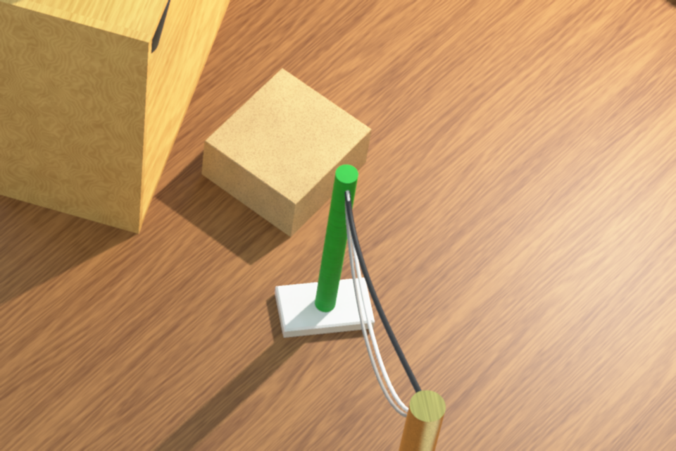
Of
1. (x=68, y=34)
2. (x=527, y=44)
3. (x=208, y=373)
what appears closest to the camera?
(x=68, y=34)

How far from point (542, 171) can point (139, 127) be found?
467mm

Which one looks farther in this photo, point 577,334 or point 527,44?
point 527,44

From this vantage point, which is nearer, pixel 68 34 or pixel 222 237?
pixel 68 34

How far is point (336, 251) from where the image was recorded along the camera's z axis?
239.5 cm

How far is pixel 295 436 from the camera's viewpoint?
2.419 meters

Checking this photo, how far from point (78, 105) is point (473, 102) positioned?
48.1cm

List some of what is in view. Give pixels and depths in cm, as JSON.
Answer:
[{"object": "box", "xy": [284, 151], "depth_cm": 253.6}]

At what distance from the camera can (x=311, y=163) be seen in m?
2.530

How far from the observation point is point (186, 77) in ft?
8.656

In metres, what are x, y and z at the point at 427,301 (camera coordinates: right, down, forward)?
(0.089, 0.076, 2.520)

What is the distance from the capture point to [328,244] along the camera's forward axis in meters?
2.391

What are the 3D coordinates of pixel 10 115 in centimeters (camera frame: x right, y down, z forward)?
(-31.5, -10.6, 243.0)

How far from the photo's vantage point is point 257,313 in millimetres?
2494

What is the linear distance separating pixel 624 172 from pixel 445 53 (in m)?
0.235

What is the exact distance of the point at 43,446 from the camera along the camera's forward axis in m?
2.387

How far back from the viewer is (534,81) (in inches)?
105.97

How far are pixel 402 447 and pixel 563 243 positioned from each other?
1.762ft
